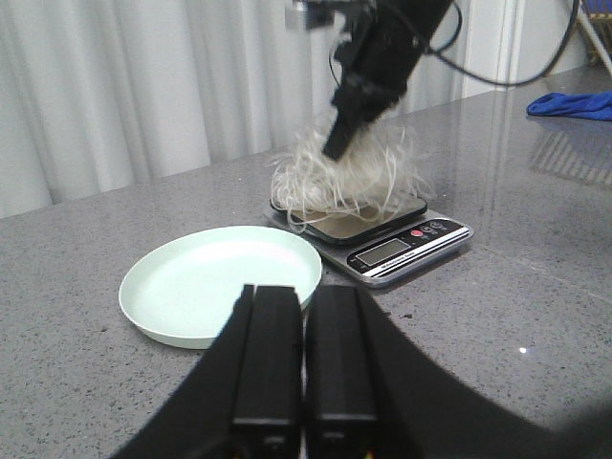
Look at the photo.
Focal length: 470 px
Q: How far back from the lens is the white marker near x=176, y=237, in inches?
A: I can't tell, because I don't see any white marker.
Q: Locate a plate and estimate the distance from the camera (inches).
A: x=215, y=282, 17.8 in
Q: Roughly how far is pixel x=278, y=141 from pixel x=346, y=148 in the actual scene, in inches?
A: 17.9 in
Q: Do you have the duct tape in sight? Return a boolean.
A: false
